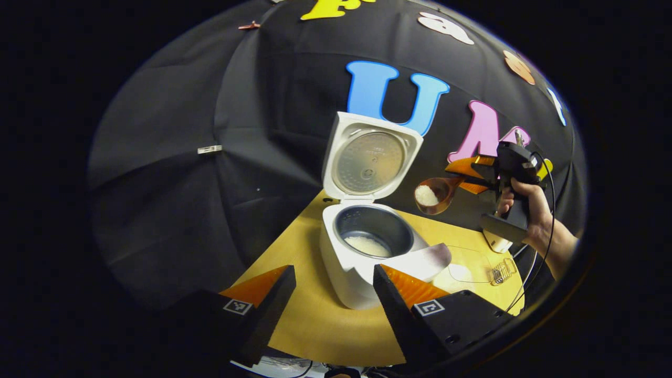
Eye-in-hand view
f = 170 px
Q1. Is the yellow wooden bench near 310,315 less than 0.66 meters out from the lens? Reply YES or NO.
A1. YES

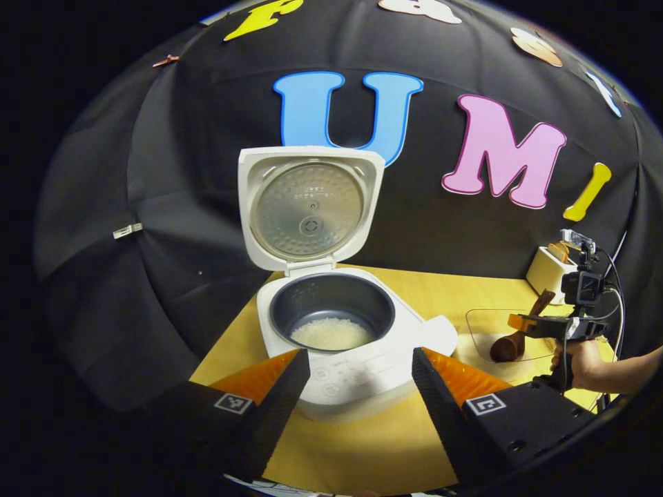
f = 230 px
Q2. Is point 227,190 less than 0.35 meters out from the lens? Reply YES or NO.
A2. NO

